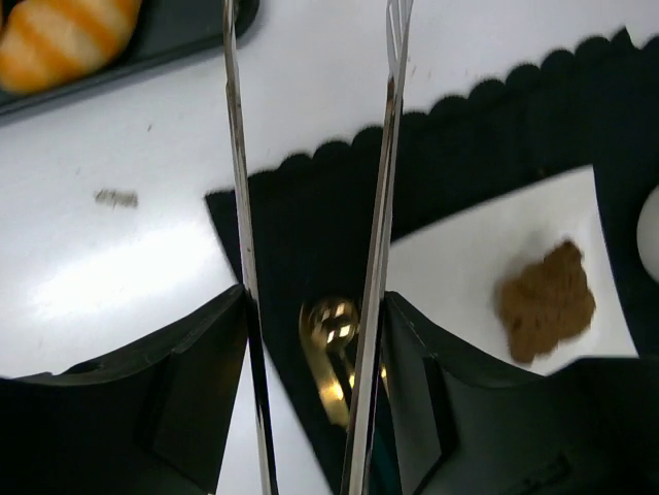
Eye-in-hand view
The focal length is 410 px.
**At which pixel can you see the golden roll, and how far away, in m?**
x=62, y=40, 0.26 metres

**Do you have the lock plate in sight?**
No.

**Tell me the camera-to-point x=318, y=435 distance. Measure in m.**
0.35

